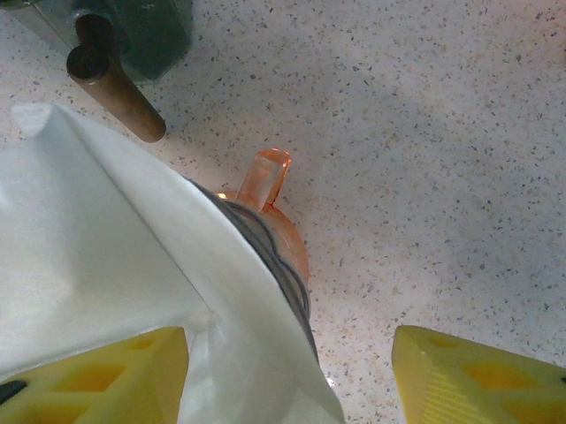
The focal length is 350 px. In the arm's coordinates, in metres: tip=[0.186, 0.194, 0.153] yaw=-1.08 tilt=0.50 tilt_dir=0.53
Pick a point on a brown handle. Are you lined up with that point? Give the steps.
Brown handle: pixel (93, 62)
Spot straight below the gripper: (293, 274)
Offset right in the picture ≈ -0.085 m
Offset up in the picture ≈ 0.104 m
Picture right, in the arm's axes = (cos(yaw), sin(yaw)) = (cos(-1.08), sin(-1.08)) = (0.471, -0.882)
Picture up, in the arm's axes = (-sin(yaw), cos(yaw)) = (0.882, 0.471)
Move = offset right · picture right + offset up · picture up = -0.085 · (0.471, -0.882) + 0.104 · (0.882, 0.471) = (0.052, 0.124) m
Goal = tip + move = (0.186, 0.194) + (0.052, 0.124) = (0.238, 0.318) m
Length of the move = √(0.052² + 0.124²) = 0.134 m
Lined up (within 0.02 m)? 0.134 ≥ 0.02, so no
